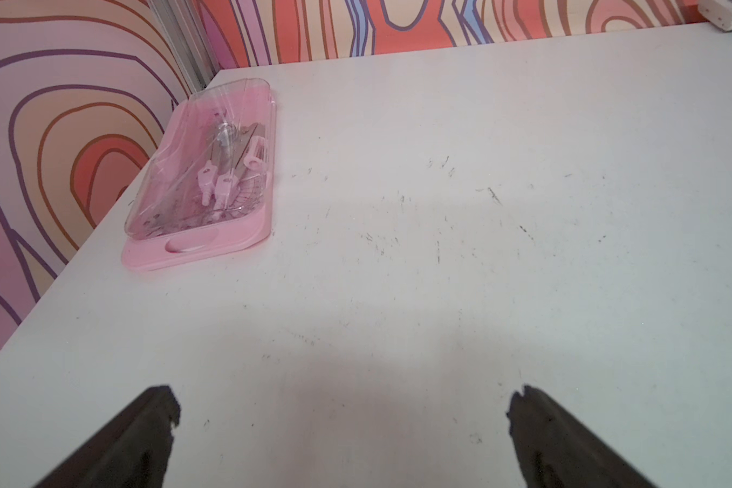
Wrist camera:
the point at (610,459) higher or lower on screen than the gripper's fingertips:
Lower.
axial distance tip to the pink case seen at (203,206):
18.2 centimeters.
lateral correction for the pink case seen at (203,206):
Left.
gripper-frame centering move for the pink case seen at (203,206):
10.4 centimeters to the left, 3.8 centimeters down.
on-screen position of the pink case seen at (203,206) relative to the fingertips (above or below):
Above.
